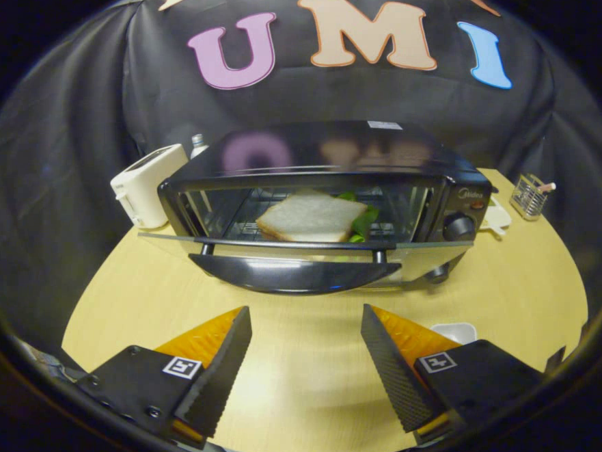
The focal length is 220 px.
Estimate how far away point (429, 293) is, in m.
0.273
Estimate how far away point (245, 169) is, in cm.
19.7
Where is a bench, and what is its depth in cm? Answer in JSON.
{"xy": [138, 310], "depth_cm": 28.2}
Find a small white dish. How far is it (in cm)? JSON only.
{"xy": [458, 331], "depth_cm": 18.6}
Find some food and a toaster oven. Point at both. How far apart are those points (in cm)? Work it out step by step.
Food: pixel (310, 217), depth ≈ 26.2 cm
Toaster oven: pixel (329, 174), depth ≈ 17.5 cm
Difference across the image ≈ 4.0 cm
Depth difference = 26.2 − 17.5 = 8.7 cm
Total distance = √(difference across the image² + depth difference²) = √(4.0² + 8.7²) = 9.6 cm
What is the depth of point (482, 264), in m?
0.290
